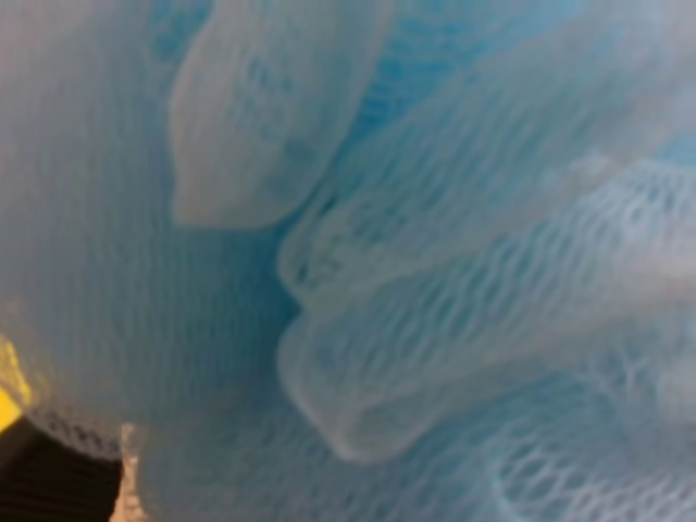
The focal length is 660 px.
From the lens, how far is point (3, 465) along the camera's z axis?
88 millimetres

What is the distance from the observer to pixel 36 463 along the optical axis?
96 mm

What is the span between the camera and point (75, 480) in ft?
0.351
